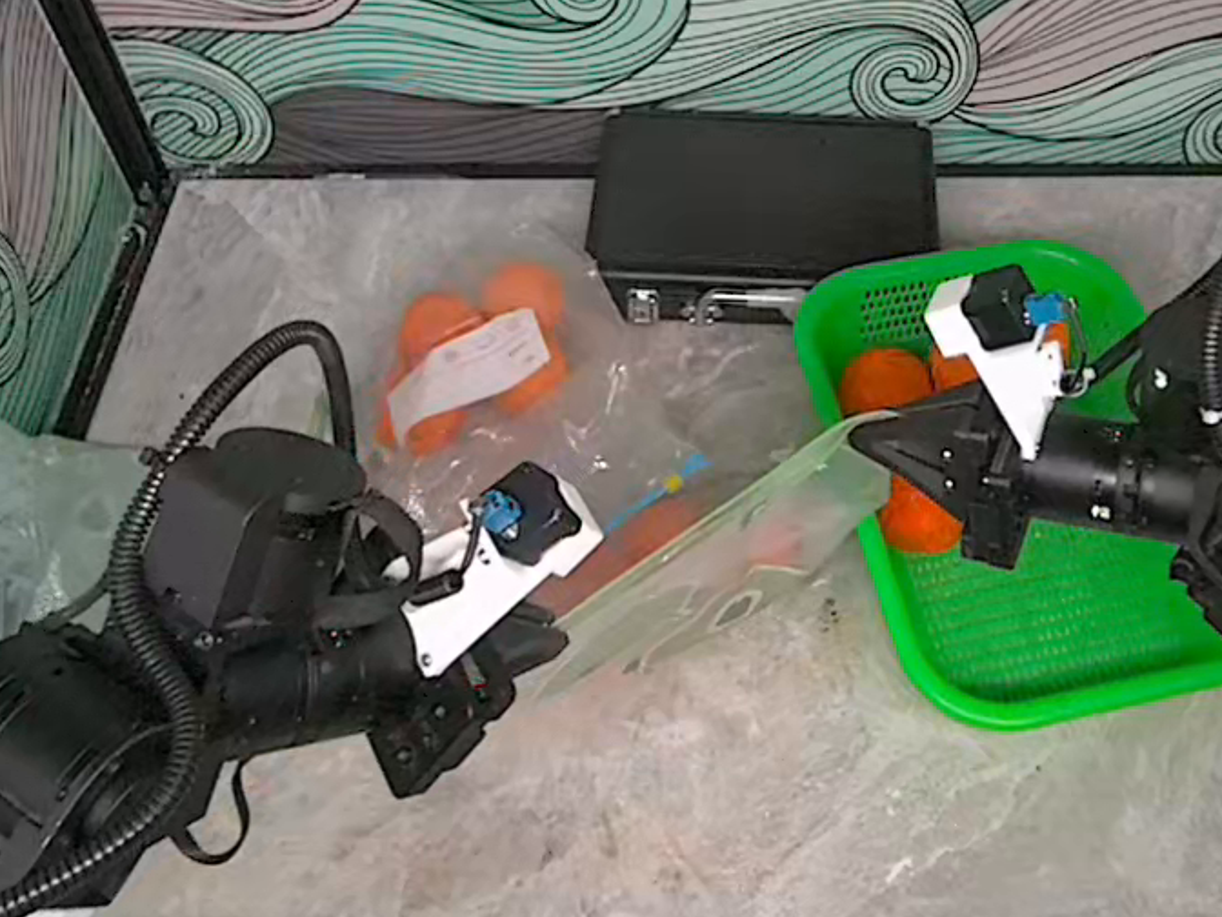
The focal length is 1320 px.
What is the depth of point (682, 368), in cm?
109.6
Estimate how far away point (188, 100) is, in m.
1.220
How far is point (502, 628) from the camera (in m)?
0.552
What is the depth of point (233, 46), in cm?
117.1
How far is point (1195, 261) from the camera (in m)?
1.161
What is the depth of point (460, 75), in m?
1.217
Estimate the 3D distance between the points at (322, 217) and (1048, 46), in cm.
67.5
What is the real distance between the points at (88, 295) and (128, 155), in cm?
13.9
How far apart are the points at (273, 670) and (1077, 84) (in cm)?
92.7
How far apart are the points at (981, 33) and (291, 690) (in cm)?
86.3
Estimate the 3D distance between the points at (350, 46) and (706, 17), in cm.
31.8
